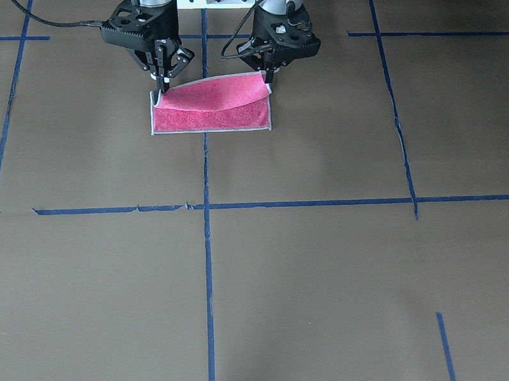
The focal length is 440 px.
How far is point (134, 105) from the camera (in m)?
0.916
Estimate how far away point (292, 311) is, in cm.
76.4
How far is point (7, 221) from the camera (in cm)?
80.8
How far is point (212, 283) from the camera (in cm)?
77.7
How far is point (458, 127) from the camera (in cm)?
92.7
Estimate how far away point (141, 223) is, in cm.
81.4
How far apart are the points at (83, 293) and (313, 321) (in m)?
0.396
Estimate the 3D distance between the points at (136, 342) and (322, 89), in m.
0.615
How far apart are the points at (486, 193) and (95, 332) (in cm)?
77.2
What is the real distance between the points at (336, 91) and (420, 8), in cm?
32.5
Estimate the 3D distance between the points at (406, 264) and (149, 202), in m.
0.489
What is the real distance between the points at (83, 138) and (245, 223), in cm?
36.3
